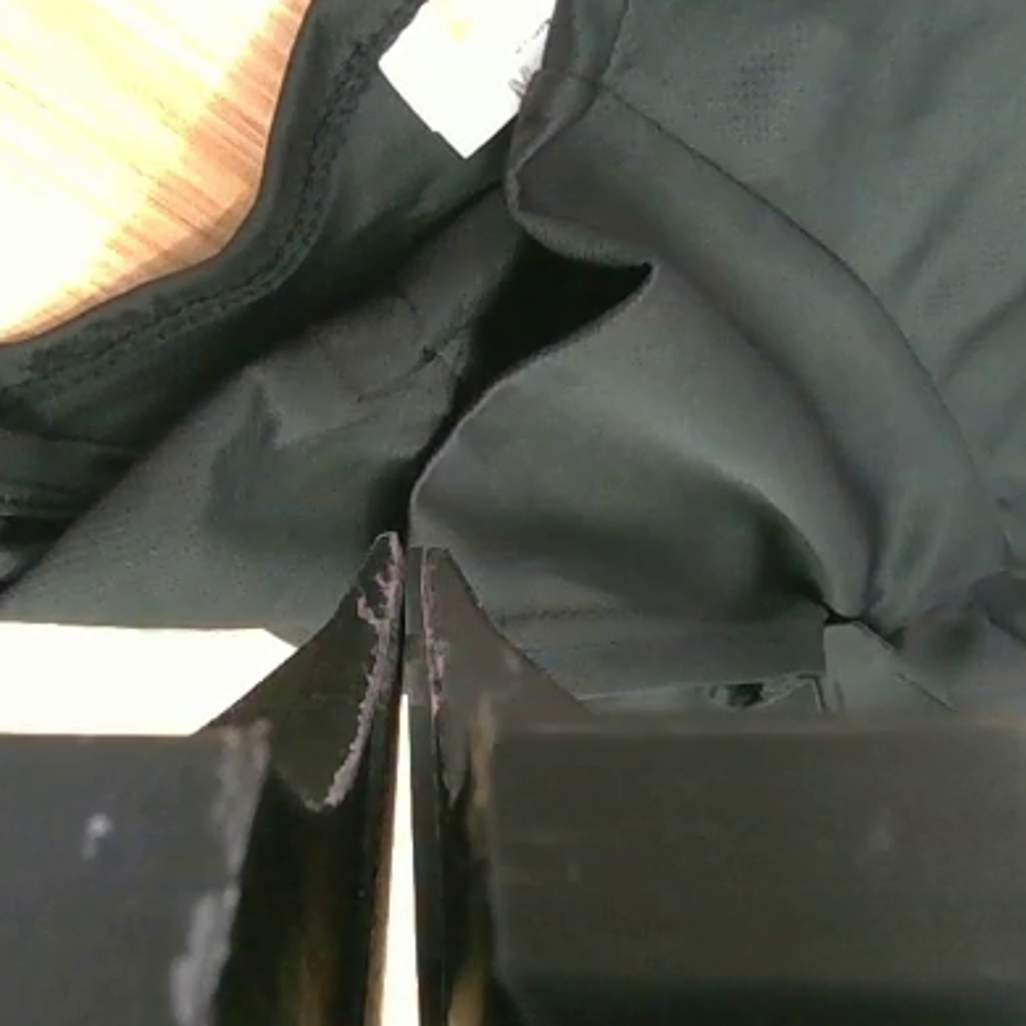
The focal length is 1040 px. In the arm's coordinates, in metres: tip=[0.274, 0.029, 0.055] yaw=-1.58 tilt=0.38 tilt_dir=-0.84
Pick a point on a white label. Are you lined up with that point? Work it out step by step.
White label: pixel (464, 61)
Spot straight below the gripper: (355, 429)
Offset right in the image ≈ 0.021 m
Offset up in the image ≈ 0.057 m
Image right, in the arm's axes = (cos(yaw), sin(yaw)) = (cos(-1.58), sin(-1.58)) = (-0.009, -1.000)
Image up, in the arm's axes = (-sin(yaw), cos(yaw)) = (1.000, -0.009)
Move = offset right · image right + offset up · image up = 0.021 · (-0.009, -1.000) + 0.057 · (1.000, -0.009) = (0.057, -0.022) m
New position = tip + move = (0.274, 0.029) + (0.057, -0.022) = (0.331, 0.007) m
Distance to move = √(0.057² + (-0.022)²) = 0.061 m
Lined up (within 0.02 m)? 0.061 ≥ 0.02, so no
